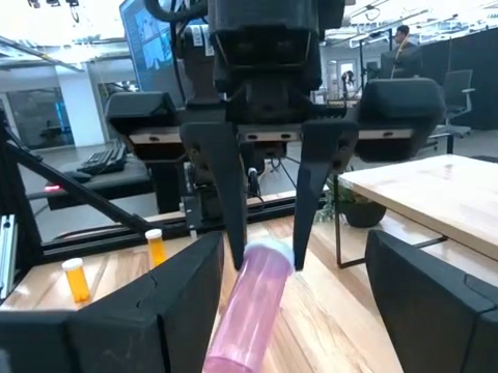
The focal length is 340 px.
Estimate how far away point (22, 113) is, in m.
4.28
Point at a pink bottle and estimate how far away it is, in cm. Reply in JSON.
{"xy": [241, 341], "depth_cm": 13.1}
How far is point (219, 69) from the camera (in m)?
0.19
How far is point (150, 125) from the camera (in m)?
0.20
